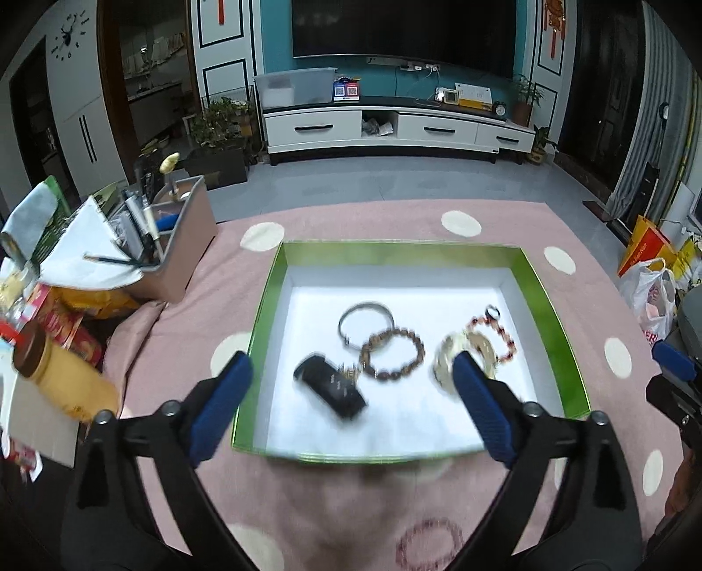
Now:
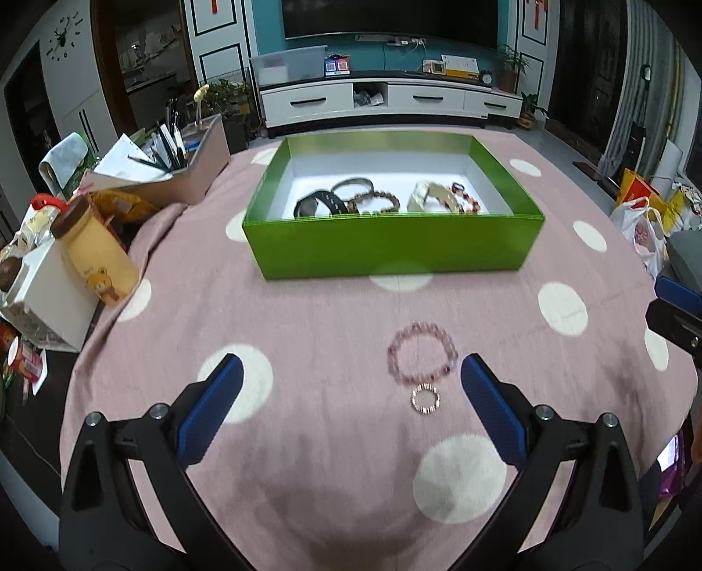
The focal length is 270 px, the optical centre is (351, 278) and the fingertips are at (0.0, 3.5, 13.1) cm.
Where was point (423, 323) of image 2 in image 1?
[436, 518]
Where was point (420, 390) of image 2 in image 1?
out of view
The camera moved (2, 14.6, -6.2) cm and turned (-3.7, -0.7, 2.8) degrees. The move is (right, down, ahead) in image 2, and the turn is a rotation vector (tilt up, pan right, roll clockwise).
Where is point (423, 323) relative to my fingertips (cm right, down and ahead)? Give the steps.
Same point in image 1: (436, 518)
Lens distortion: too large to triangulate
Estimated depth ≈ 22.3 cm
Right of the camera ≈ 6.2 cm
Down from the camera ≈ 3.8 cm
Offset = (right, down, depth) - fingertips = (6.2, 3.8, 22.3) - (0.0, 3.5, 13.1) = (6.2, 0.3, 9.2) cm
Is that point where the fingertips would close? no
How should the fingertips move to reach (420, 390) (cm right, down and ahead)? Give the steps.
Same point in image 1: out of view, so can't triangulate
Estimated depth ≈ 18.6 cm
Right of the camera ≈ 5.2 cm
Down from the camera ≈ 8.4 cm
Offset = (right, down, depth) - fingertips = (5.2, 8.4, 18.6) - (0.0, 3.5, 13.1) = (5.2, 4.9, 5.5) cm
Is that point where the fingertips would close? no
